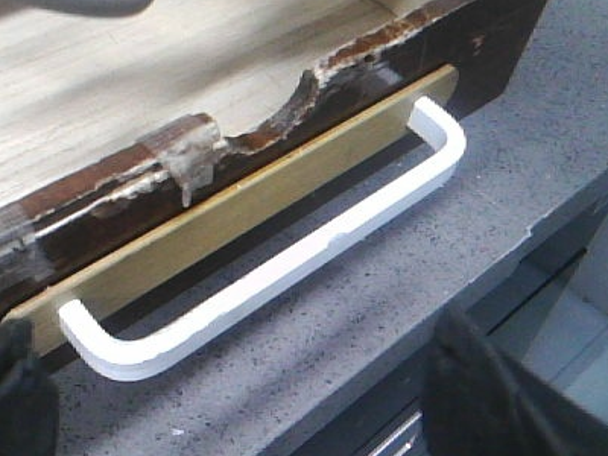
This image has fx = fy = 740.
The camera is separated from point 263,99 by 33.0 centimetres.
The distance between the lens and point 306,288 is 41.2 centimetres.
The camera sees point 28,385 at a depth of 9.8 centimetres.
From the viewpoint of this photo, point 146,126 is 30.7 centimetres away.
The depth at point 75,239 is 20.2 centimetres.
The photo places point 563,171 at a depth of 47.8 centimetres.
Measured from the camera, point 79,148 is 29.4 centimetres away.
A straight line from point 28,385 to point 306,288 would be 31.7 centimetres long.
